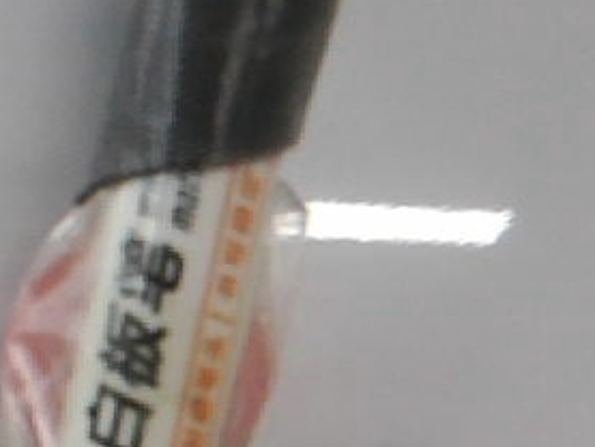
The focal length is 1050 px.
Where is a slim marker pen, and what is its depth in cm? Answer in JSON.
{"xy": [136, 370], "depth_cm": 10.1}
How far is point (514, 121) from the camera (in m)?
0.131
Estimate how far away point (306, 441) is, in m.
0.131
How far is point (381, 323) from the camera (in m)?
0.131
